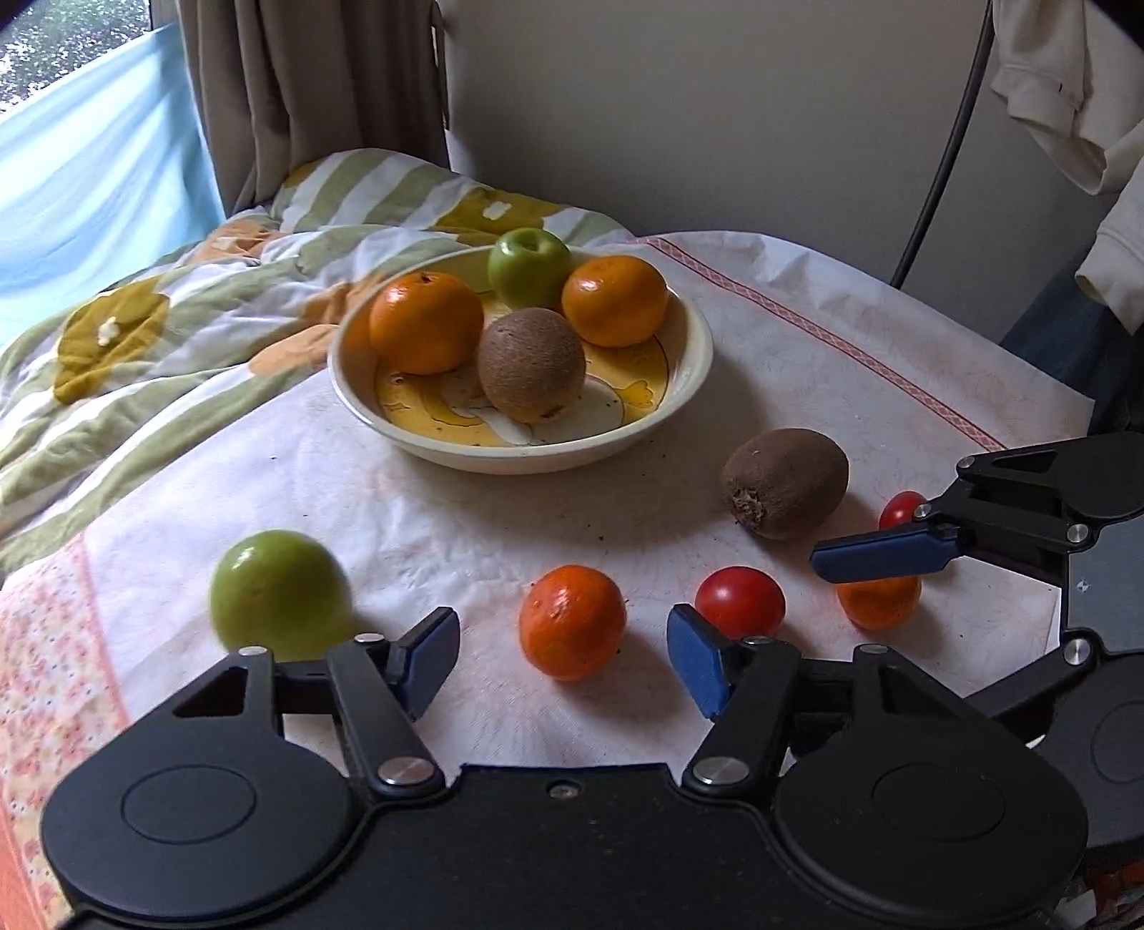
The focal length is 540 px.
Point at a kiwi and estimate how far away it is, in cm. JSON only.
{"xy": [530, 356], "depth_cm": 23.2}
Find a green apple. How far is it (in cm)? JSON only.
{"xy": [530, 262], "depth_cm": 28.6}
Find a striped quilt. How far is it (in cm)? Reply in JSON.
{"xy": [121, 382], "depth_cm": 55.5}
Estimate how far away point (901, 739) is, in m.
0.06
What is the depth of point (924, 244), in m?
0.61
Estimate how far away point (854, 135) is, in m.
0.58
